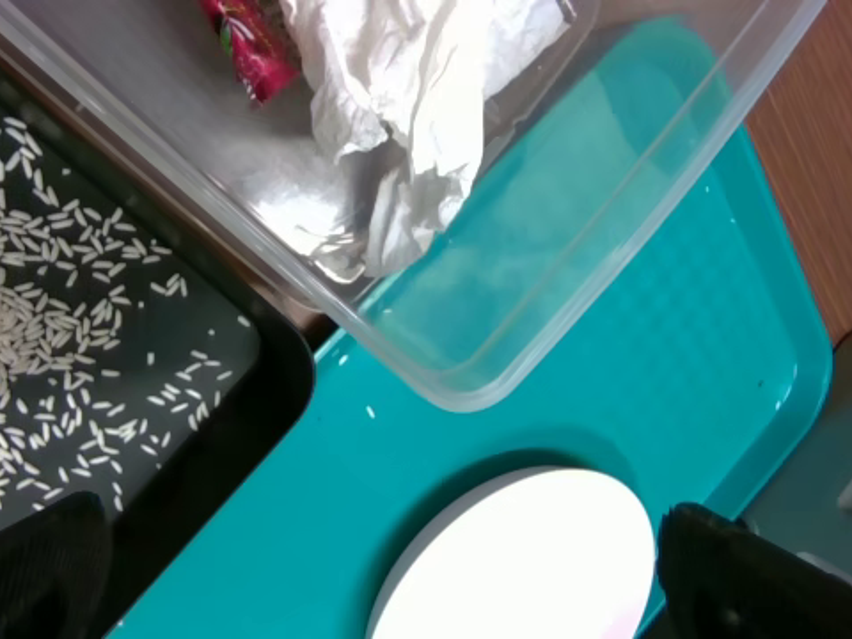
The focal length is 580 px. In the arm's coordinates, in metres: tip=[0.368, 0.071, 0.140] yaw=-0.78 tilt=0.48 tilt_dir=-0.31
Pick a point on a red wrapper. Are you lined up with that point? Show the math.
Red wrapper: at (252, 41)
Spot straight below the gripper: (223, 320)
Offset right in the image: about 0.004 m
Offset up in the image: about 0.091 m
Image right, in the arm's axes = (cos(yaw), sin(yaw)) = (cos(-0.78), sin(-0.78)) = (0.711, -0.703)
Image up, in the arm's axes = (-sin(yaw), cos(yaw)) = (0.703, 0.711)
Move = offset right * image right + offset up * image up = 0.004 * (0.711, -0.703) + 0.091 * (0.703, 0.711) = (0.067, 0.062) m
Target = tip + move = (0.368, 0.071) + (0.067, 0.062) = (0.435, 0.133) m
Length of the move = sqrt(0.067^2 + 0.062^2) = 0.091 m
Lined up (within 0.02 m)? 0.091 >= 0.02, so no
